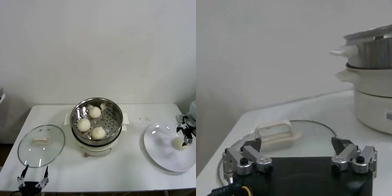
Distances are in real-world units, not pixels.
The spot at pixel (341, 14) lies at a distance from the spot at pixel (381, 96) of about 427 millimeters.
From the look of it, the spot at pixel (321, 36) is 681 millimeters from the camera.
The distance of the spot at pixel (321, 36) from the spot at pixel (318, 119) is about 335 millimeters.
